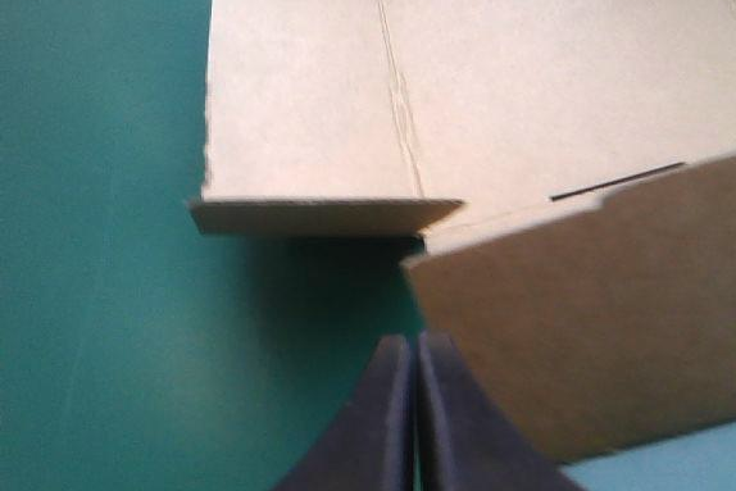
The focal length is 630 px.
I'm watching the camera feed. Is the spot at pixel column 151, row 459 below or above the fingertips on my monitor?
Below.
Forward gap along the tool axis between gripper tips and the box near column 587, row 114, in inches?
8.1 inches.
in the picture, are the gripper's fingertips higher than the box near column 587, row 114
No.
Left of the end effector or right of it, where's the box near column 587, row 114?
Right.
